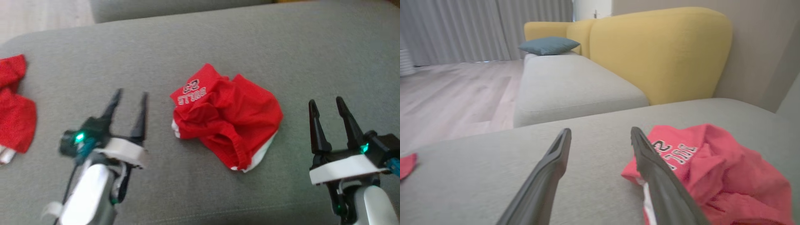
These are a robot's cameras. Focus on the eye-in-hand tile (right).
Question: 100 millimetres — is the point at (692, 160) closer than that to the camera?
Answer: No.

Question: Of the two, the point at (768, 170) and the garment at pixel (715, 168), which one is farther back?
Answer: The point at (768, 170).

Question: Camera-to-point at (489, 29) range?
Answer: 2793 millimetres.

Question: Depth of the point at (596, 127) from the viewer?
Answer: 367 millimetres.

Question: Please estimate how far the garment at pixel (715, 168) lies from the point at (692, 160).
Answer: 23 millimetres.

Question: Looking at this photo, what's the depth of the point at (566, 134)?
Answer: 98 millimetres.

